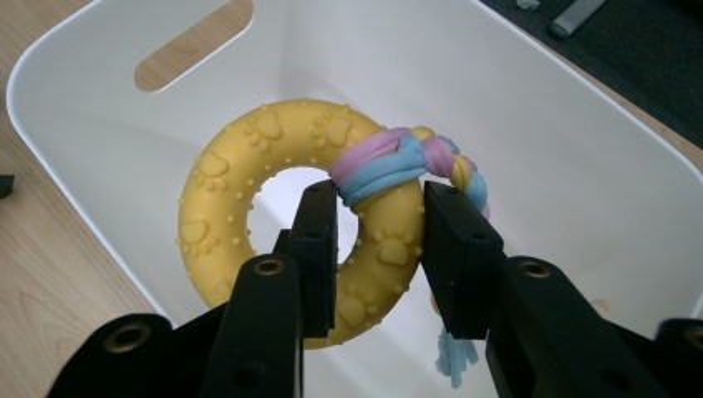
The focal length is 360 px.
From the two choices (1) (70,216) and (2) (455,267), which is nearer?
(2) (455,267)

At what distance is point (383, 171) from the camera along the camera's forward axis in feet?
0.308

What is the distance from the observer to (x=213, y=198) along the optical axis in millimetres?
96

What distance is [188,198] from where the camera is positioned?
0.318 ft

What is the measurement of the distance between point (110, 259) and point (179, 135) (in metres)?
0.110

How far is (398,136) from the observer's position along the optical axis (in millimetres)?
97

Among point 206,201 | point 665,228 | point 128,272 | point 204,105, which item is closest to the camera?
point 206,201

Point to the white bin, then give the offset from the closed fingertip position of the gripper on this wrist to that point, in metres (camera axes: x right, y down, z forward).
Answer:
(581, 166), offset (0.109, -0.023, 0.070)

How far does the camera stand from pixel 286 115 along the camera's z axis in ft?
0.331

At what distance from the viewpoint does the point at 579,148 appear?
177 mm

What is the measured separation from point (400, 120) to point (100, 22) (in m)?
0.188

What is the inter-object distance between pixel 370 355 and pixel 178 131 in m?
0.203

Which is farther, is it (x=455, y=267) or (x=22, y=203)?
(x=22, y=203)

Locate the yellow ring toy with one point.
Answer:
(282, 206)

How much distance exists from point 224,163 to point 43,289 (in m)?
0.256

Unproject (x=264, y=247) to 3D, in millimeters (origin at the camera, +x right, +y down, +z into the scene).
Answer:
(-65, 37, 271)

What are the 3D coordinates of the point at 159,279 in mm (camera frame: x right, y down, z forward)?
(-72, 30, 134)

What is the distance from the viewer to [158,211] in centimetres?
21.0

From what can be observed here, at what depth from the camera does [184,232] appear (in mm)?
96
